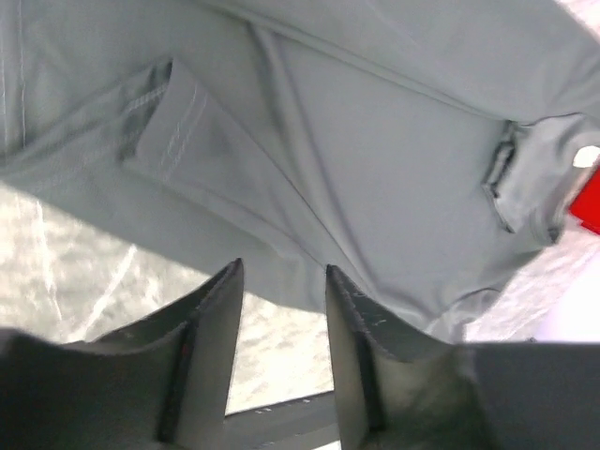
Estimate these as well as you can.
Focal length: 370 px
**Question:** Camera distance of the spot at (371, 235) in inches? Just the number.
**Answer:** 12.6

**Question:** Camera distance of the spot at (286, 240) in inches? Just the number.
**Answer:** 10.9

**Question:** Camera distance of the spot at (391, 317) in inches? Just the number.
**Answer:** 3.6

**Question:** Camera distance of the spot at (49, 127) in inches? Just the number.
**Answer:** 6.7

